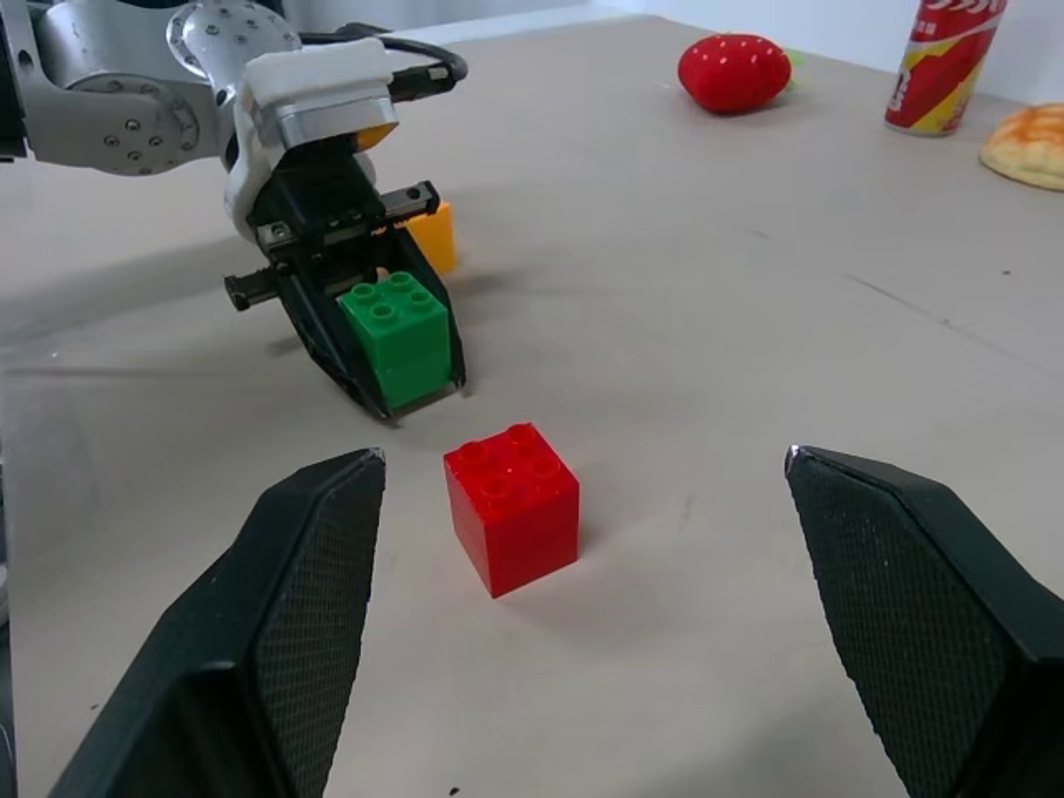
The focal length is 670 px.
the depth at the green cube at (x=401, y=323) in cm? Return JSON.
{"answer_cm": 24.8}

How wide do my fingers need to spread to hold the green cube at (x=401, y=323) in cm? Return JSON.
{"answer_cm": 3.4}

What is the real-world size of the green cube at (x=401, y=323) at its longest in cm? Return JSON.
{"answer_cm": 4.8}

